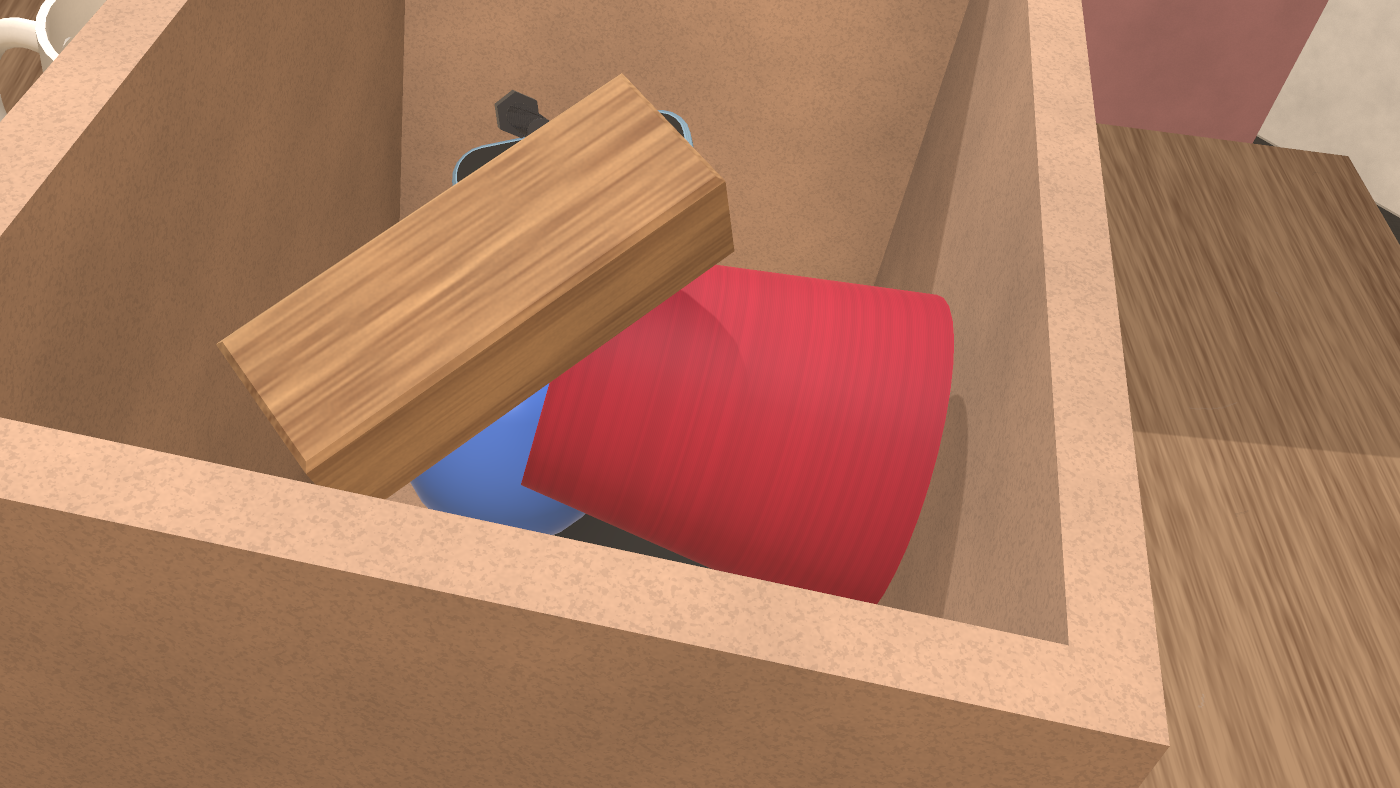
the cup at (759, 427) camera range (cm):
29.6
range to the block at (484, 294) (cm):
27.1
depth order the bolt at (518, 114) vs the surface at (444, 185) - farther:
surface at (444, 185)
